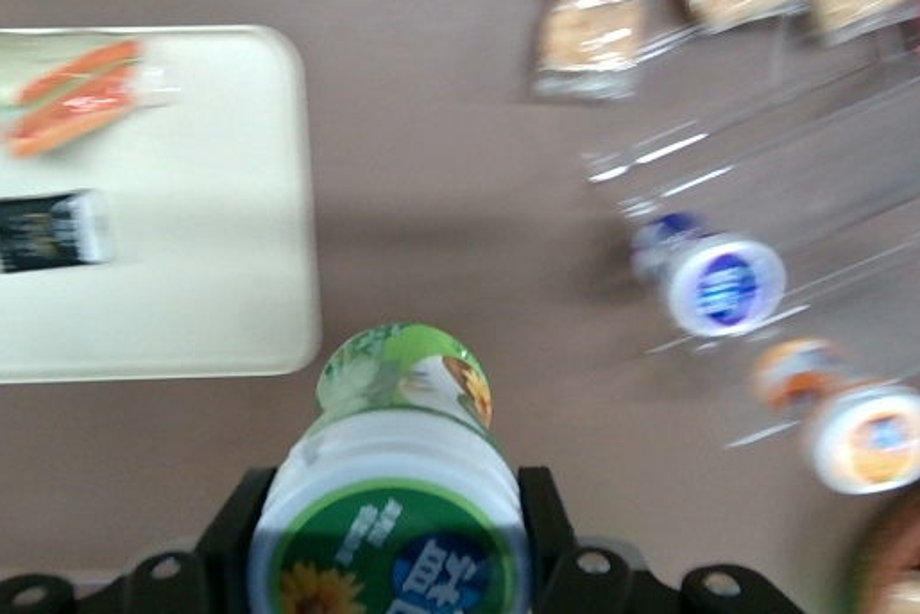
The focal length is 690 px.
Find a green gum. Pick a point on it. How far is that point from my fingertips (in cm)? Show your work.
Where the fingertips would meet: at (403, 494), depth: about 15.5 cm
Green gum: at (391, 534), depth: about 12.6 cm
Ahead = object depth - fingertip depth = 12.6 - 15.5 = -2.9 cm
Right of the fingertips: about 0.0 cm
Down from the fingertips: about -0.2 cm
Straight-line distance = sqrt(ahead^2 + right^2 + down^2) = sqrt((-2.9)^2 + 0.0^2 + (-0.2)^2) = 2.9 cm
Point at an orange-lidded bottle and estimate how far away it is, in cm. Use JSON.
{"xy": [877, 439], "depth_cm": 33.8}
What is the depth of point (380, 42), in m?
0.495
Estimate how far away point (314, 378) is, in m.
0.562
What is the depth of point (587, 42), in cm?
46.1
